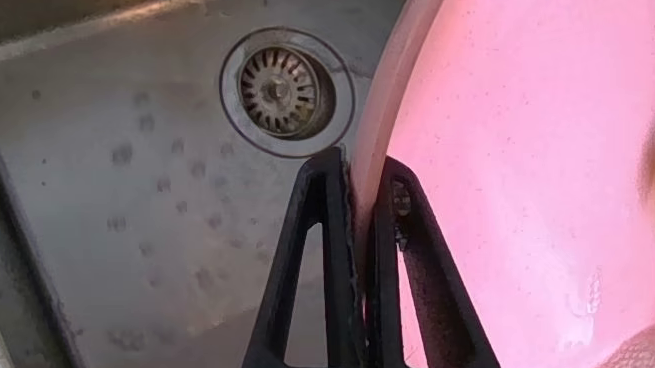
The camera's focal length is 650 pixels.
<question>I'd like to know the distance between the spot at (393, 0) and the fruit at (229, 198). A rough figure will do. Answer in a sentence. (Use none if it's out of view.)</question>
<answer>none</answer>
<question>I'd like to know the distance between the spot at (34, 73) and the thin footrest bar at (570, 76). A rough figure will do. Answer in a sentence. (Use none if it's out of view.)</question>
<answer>none</answer>
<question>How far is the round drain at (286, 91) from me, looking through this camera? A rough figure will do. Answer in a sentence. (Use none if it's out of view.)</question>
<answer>Judging by eye, the round drain at (286, 91) is 545 millimetres from the camera.</answer>
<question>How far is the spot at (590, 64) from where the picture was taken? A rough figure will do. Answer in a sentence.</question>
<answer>Measured from the camera, the spot at (590, 64) is 188 millimetres away.</answer>
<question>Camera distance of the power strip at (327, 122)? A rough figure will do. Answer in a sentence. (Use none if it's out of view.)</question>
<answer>none</answer>
